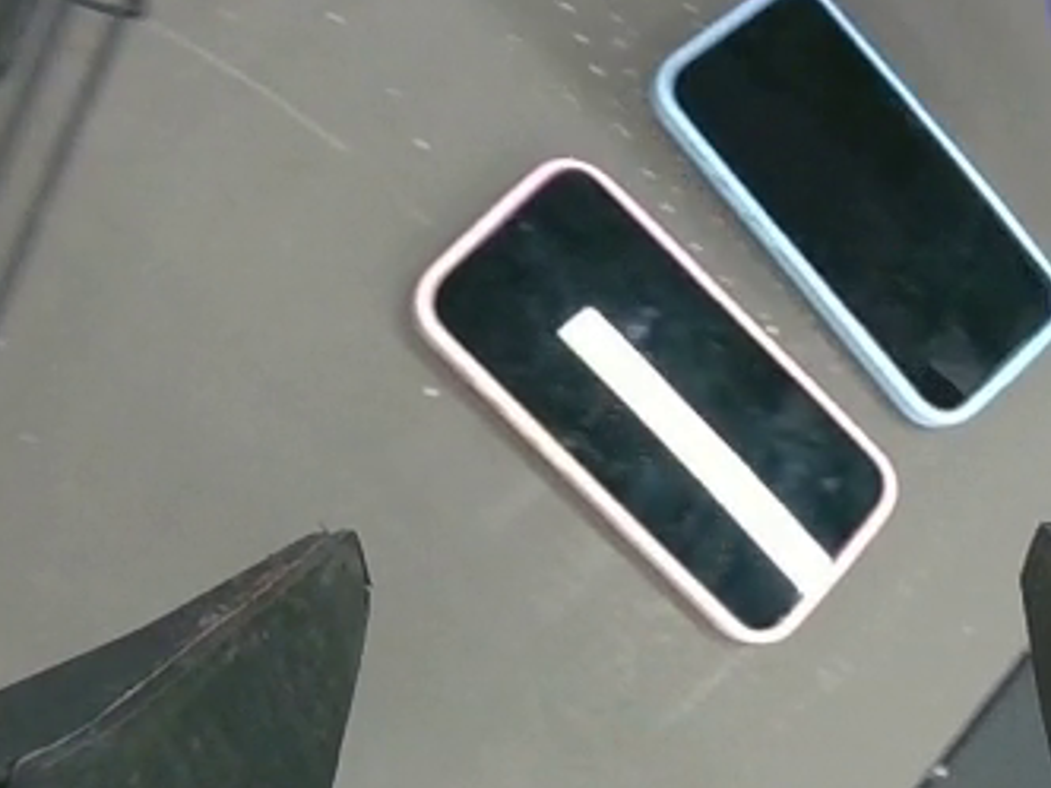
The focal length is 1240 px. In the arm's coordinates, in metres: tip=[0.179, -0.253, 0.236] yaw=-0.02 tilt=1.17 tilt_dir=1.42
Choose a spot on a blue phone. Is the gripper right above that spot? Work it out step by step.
Blue phone: pixel (865, 194)
Going straight down, the gripper lands at: (471, 675)
Error right in the picture: about 0.123 m
Error up in the picture: about 0.159 m
Picture right, in the arm's axes = (cos(yaw), sin(yaw)) = (cos(-0.02), sin(-0.02)) = (1.000, -0.020)
Picture up, in the arm's axes = (-sin(yaw), cos(yaw)) = (0.020, 1.000)
Move = error right * picture right + error up * picture up = 0.123 * (1.000, -0.020) + 0.159 * (0.020, 1.000) = (0.126, 0.157) m
Target = tip + move = (0.179, -0.253) + (0.126, 0.157) = (0.305, -0.096) m
Distance to move = sqrt(0.126^2 + 0.157^2) = 0.201 m
Lined up (within 0.02 m)? 0.201 >= 0.02, so no
